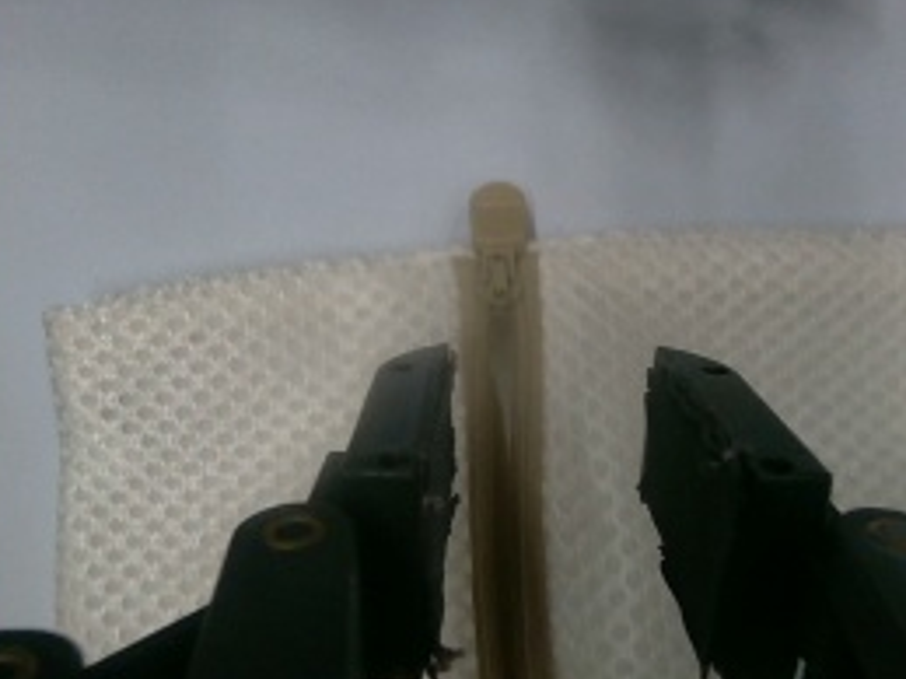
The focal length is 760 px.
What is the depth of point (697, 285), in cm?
14.5
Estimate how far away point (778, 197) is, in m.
0.150
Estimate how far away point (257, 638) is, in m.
0.058
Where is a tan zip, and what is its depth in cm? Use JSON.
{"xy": [498, 274], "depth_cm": 14.3}
